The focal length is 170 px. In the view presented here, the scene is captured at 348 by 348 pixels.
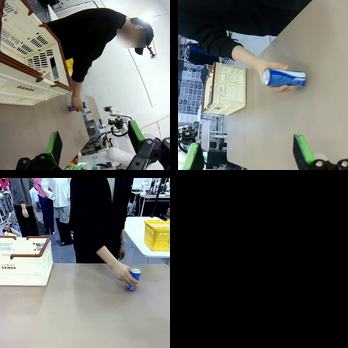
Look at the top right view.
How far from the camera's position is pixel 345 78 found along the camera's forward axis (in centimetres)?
42.1

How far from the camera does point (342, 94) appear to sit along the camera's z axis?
0.424 m

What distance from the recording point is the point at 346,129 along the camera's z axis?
1.296 ft

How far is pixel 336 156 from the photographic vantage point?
40.3cm

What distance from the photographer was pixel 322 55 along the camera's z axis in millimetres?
518

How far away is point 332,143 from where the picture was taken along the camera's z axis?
16.84 inches

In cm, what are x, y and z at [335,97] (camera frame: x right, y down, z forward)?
(19.8, 3.2, 44.8)

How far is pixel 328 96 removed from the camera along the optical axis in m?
0.472

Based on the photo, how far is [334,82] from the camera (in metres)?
0.457

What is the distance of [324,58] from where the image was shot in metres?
0.508
